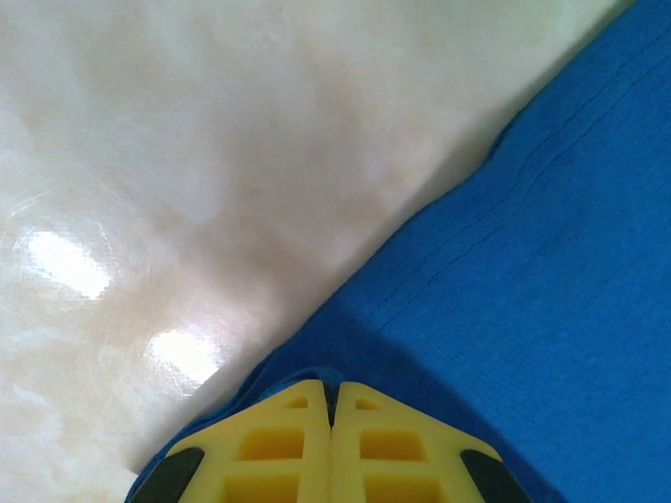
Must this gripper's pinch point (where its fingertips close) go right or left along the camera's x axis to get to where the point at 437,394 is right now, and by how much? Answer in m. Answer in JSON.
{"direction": "right", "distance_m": 0.036}

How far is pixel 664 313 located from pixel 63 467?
0.200 meters

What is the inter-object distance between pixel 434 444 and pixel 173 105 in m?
0.089

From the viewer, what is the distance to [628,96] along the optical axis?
4.50 inches

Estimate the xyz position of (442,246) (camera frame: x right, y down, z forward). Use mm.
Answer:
(32, -2, 116)

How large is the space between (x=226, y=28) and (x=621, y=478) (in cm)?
21.3

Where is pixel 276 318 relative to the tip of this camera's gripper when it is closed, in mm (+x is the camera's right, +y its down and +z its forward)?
(-16, -16, 23)

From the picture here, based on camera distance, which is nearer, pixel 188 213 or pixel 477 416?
pixel 188 213

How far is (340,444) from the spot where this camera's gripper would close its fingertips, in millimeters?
28

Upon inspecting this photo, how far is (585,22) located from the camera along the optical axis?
108 millimetres

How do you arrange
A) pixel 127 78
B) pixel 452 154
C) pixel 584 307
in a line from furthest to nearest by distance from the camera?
pixel 584 307, pixel 452 154, pixel 127 78

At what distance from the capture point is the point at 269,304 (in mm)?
115

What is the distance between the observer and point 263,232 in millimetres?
109

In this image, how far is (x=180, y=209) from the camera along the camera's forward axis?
0.103 metres

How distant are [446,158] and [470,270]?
0.034 metres

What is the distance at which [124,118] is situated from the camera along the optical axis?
0.308ft

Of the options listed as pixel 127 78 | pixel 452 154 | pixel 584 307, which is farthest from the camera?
pixel 584 307

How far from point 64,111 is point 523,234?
0.123 metres

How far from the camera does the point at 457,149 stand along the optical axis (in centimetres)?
11.2

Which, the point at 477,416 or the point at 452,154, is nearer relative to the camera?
the point at 452,154

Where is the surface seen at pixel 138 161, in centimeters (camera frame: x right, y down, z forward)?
(-4.5, -2.2, 9.7)

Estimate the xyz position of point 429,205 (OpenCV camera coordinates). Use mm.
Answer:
(27, -13, 112)

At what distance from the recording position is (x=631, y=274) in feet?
0.439

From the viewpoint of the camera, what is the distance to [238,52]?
0.309 feet

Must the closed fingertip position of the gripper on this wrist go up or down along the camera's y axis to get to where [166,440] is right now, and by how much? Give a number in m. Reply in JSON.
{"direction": "down", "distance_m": 0.021}

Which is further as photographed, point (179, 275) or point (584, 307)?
point (584, 307)

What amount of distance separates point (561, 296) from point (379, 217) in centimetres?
6.7
